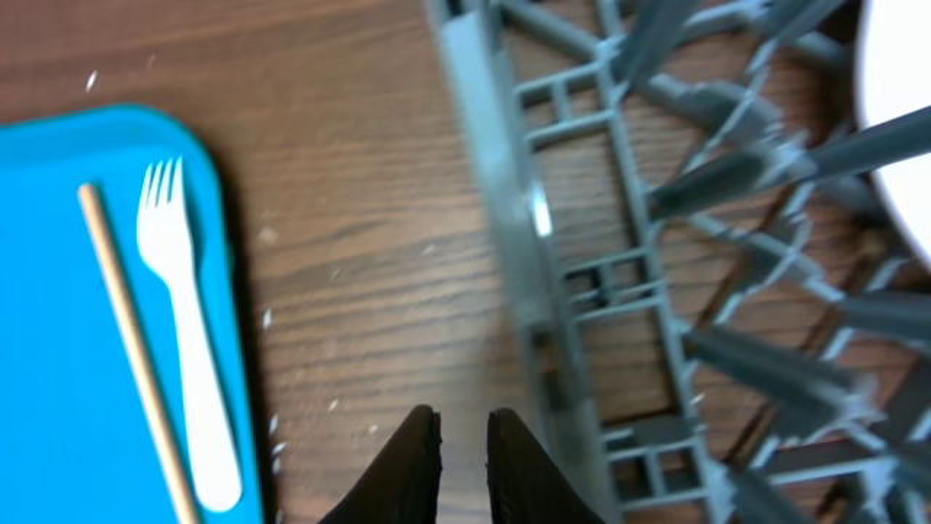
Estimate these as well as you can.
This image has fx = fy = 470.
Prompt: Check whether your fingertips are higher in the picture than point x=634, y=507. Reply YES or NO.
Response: YES.

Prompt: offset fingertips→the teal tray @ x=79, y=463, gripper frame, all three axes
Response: Left 18.3 centimetres; down 11.0 centimetres; forward 9.0 centimetres.

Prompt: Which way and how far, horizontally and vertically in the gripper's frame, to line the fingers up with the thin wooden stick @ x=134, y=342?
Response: Left 15.2 centimetres; down 5.3 centimetres.

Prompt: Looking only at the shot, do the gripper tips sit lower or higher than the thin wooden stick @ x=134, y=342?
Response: Lower.

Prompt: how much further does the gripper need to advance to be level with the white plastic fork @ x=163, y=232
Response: Roughly 12.3 centimetres.

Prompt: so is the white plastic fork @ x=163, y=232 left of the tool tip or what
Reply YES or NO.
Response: YES.

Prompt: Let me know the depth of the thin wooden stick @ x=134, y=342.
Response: Roughly 21.6 centimetres.

